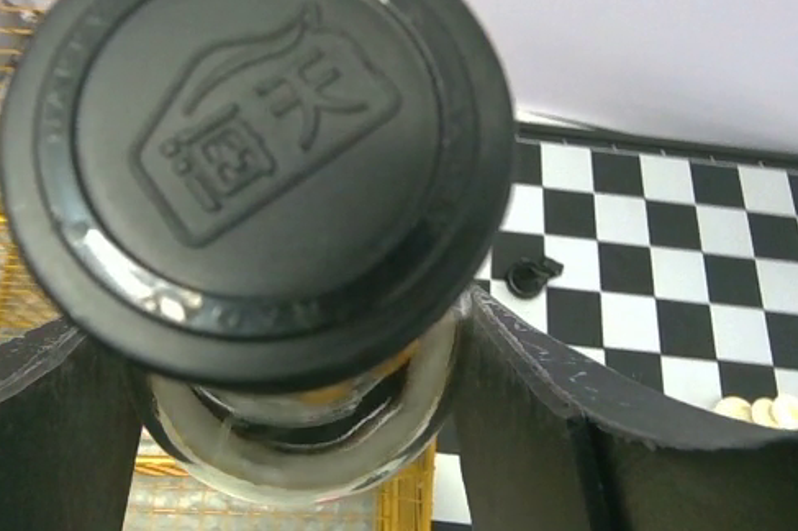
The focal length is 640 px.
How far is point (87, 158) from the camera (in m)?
0.065
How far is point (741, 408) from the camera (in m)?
0.371
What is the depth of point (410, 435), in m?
0.123
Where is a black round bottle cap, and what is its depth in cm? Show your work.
Pixel: (258, 120)
Endpoints: (36, 32), (477, 264)
Apparent span = √((477 − 36)² + (264 − 32)²) = 498 px
Real span ≈ 5.3 cm
Distance = focal length × real span ÷ apparent span = 640 × 5.3 ÷ 498 = 6.8 cm
